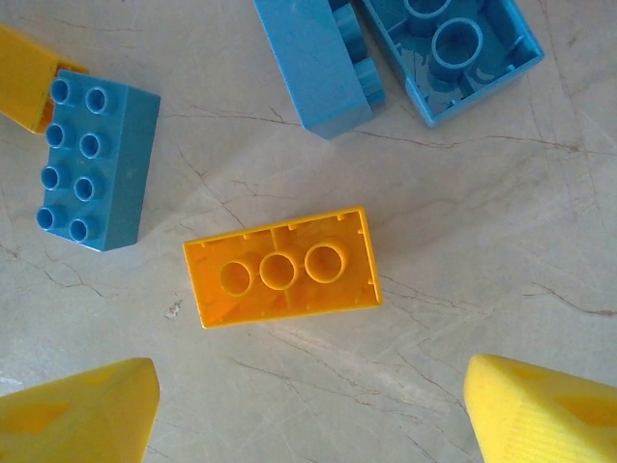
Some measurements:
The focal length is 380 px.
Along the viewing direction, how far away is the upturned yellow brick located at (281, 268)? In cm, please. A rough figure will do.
13 centimeters

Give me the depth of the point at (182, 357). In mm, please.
165 millimeters

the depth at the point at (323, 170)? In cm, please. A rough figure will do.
14 centimeters

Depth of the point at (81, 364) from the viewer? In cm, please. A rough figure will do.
18 centimeters

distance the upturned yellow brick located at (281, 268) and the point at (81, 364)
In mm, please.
124 millimeters

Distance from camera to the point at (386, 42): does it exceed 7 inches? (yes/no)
no

